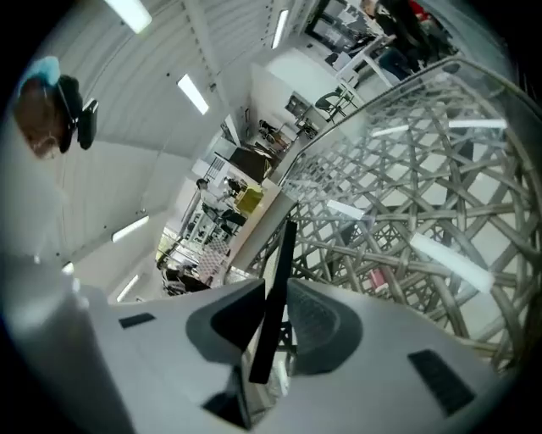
- is the surface at <320, 247> further away than 0.08m from cam
- Yes.
- closer to camera: the surface at <323, 179> or the surface at <289, 103>?
- the surface at <323, 179>
- From this vantage point, how far off is the surface at <387, 209> in meters?
- It's 0.10m away.
